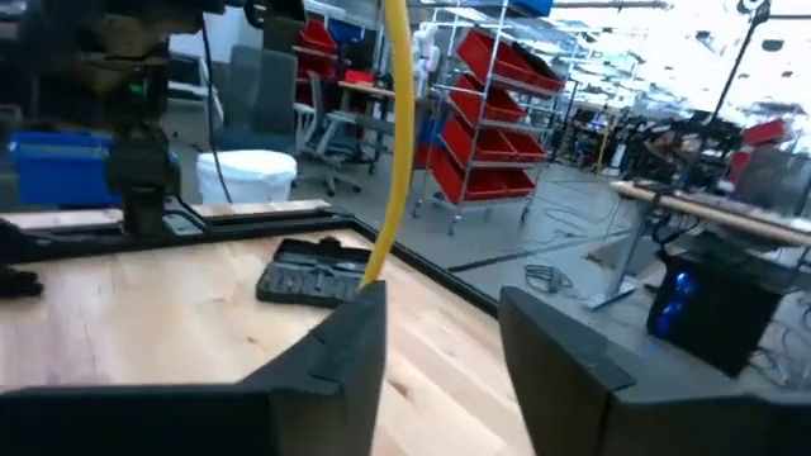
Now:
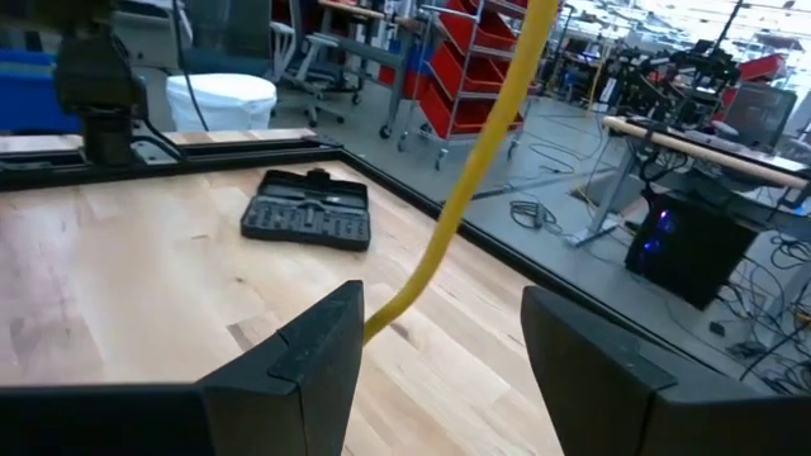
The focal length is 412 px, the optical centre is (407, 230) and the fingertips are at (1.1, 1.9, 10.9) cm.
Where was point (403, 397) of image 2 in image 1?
[402, 453]
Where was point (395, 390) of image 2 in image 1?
[395, 448]
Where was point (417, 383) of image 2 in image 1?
[416, 440]
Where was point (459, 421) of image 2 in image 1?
out of view
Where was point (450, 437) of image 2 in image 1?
out of view
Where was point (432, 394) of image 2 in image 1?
[429, 451]
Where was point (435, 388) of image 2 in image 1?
[432, 445]
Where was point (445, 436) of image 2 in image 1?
out of view
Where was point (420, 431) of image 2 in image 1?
out of view
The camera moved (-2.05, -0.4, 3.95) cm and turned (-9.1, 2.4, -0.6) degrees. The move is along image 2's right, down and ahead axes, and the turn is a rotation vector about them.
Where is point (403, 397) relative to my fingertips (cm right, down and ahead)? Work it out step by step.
Match in image 1: (402, 453)
Lens distortion: small
Without the rotation = (402, 453) rotated by (9.1, -2.4, 0.6) degrees = (384, 375)
Parallax in y = 375 - 397 = -22 px
Pixels from centre = 375 - 230 = 145 px
Depth = (focal length · move down - pixels from centre · move ahead) / parallax = (412 · (-0.4) - 145 · 3.95) / (-22) = (-164.8 - 572.75) / (-22) = -737.55 / (-22) = 33.5 cm
Right of the camera = (x - centre x) · depth / focal length = (403 - 407) · 33.5 / 412 = -0.3 cm
Down from the camera = (y - centre y) · depth / focal length = (397 - 230) · 33.5 / 412 = 13.6 cm
Offset = (right, down, depth) - fingertips = (-0.3, 13.6, 33.5) - (1.1, 1.9, 10.9) = (-1.4, 11.7, 22.6) cm
Between the fingers? no
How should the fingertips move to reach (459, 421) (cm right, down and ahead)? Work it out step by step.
Match in image 1: out of view, so can't triangulate
Estimated depth ≈ 32.7 cm
Right of the camera = (x - centre x) · depth / focal length = (459 - 407) · 32.7 / 412 = 4.1 cm
Down from the camera = (y - centre y) · depth / focal length = (421 - 230) · 32.7 / 412 = 15.2 cm
Offset = (right, down, depth) - fingertips = (4.1, 15.2, 32.7) - (1.1, 1.9, 10.9) = (3.0, 13.3, 21.8) cm
Between the fingers? no
